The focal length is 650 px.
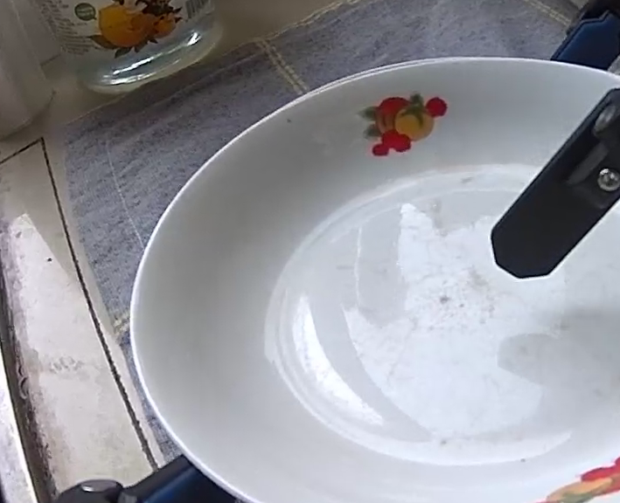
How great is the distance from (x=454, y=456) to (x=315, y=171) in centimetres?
10.7

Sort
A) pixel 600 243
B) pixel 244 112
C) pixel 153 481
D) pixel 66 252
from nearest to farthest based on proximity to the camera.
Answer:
pixel 153 481 → pixel 600 243 → pixel 66 252 → pixel 244 112

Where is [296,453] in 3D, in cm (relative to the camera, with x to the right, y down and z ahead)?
(-0.4, 4.4, 14.0)

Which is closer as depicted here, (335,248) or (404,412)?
(404,412)

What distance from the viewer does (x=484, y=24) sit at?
321 mm

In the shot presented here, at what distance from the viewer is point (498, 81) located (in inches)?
8.46

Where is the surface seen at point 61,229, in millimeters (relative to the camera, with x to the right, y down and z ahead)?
(-117, -11, 291)

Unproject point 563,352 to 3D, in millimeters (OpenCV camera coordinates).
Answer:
(64, 26, 157)

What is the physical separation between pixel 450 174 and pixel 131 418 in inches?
5.35

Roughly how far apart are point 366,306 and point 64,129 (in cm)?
24.3

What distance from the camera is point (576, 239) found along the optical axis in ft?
0.476

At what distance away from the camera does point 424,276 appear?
0.185m

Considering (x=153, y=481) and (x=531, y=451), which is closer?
(x=153, y=481)

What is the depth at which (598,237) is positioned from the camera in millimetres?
177

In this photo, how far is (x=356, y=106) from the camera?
222mm

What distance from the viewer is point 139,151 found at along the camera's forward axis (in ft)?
1.024

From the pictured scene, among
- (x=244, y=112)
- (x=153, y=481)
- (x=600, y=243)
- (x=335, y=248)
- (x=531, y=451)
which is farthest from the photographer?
(x=244, y=112)

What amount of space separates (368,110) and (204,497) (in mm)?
145

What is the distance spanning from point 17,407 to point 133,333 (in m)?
0.102

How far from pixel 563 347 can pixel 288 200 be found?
0.318ft

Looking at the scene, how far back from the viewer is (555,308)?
6.54 inches

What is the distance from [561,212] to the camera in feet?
0.469
